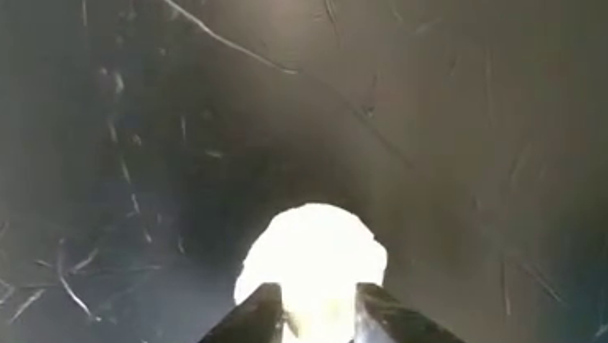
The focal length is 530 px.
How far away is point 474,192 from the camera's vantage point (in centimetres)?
13.5

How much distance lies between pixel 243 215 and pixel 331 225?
0.022 m

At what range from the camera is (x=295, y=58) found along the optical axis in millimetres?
128

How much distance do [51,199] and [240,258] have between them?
4.8 cm

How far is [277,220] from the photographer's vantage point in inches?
5.06

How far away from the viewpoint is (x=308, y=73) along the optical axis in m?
0.129

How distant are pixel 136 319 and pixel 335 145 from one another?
0.066 meters

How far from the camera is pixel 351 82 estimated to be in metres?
0.130

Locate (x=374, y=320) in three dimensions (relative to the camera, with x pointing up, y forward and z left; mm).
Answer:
(-24, 86, -11)

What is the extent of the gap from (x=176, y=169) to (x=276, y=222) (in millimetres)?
27

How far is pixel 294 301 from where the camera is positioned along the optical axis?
115 mm

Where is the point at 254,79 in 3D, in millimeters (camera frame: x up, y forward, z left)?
(22, 128, 12)

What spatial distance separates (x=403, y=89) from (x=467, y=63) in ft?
0.054

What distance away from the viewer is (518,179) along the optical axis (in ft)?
0.444

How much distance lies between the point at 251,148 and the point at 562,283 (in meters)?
0.087

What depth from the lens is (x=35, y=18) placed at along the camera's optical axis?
0.123 metres

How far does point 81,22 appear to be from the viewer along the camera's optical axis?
0.406 ft

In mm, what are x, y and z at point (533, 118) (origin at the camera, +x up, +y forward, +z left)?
(13, 134, -56)
